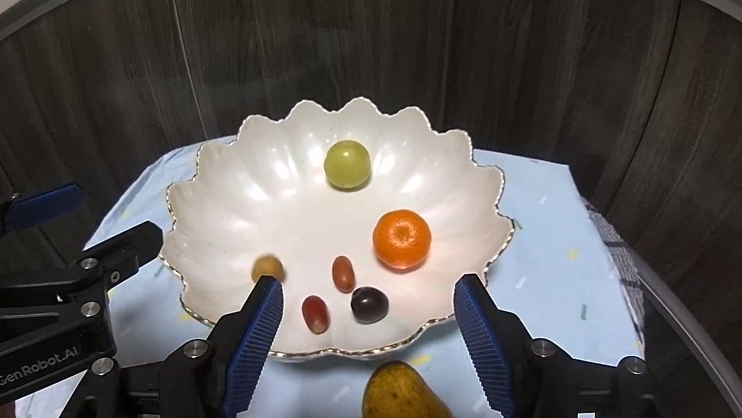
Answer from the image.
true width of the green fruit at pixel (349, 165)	4.6 centimetres.
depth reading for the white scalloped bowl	33.7 centimetres.
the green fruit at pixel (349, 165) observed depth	32.7 centimetres.
